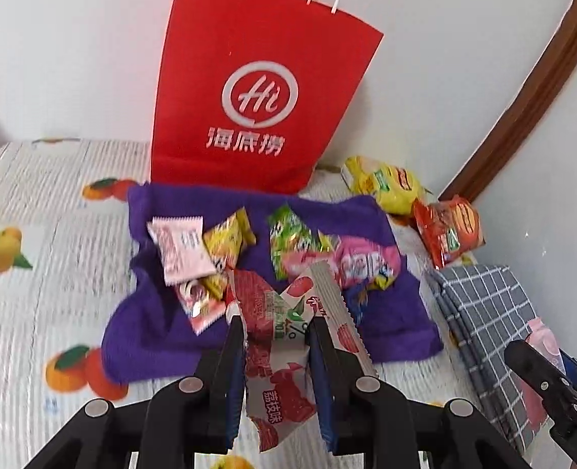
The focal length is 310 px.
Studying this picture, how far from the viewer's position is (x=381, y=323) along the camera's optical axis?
0.359 metres

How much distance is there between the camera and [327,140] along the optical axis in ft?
1.295

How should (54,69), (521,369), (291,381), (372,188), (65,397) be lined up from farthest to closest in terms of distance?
1. (372,188)
2. (54,69)
3. (65,397)
4. (521,369)
5. (291,381)

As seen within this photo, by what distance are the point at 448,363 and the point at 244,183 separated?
1.225 feet

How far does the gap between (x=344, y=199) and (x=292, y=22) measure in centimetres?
31.7

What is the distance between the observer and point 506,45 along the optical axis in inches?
16.06

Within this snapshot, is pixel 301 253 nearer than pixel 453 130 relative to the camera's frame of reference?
Yes

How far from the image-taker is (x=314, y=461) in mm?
231

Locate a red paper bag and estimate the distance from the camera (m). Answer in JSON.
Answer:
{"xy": [257, 97], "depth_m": 0.318}

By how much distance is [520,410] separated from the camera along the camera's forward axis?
0.293 meters

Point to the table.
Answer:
[4, 300]

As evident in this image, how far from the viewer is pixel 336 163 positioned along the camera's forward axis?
23.00 inches

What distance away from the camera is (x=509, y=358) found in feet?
0.475

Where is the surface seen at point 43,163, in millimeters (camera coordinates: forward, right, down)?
(335, -348, -106)

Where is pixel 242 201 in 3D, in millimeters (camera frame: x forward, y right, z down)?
(380, -56, -40)

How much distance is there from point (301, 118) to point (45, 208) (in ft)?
1.099

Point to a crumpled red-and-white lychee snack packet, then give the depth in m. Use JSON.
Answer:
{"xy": [283, 365], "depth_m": 0.111}

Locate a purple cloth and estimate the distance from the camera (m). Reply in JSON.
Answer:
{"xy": [161, 329], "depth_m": 0.251}

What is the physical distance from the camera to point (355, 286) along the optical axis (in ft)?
1.080

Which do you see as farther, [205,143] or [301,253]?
[205,143]

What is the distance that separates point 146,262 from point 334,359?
22.5 cm
